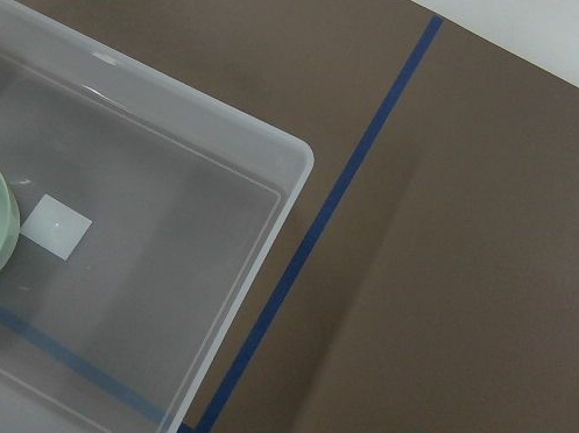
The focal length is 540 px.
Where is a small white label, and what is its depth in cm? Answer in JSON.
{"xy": [54, 226], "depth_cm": 41.9}
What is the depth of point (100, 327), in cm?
39.9
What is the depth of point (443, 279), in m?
0.42
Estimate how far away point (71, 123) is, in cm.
44.2
